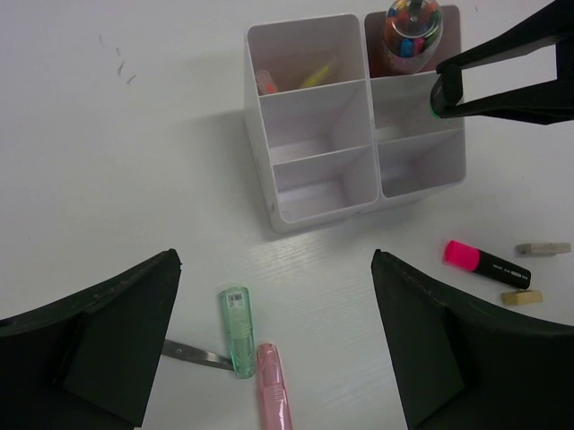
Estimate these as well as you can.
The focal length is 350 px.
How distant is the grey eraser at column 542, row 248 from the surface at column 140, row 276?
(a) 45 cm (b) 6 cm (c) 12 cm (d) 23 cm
a
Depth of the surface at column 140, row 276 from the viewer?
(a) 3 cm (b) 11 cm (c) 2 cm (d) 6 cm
b
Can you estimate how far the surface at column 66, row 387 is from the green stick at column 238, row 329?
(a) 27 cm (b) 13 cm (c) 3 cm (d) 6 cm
a
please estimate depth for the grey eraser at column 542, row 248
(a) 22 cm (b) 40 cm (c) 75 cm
b
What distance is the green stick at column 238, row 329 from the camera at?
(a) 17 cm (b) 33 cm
b
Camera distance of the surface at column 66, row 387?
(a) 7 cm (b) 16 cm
a
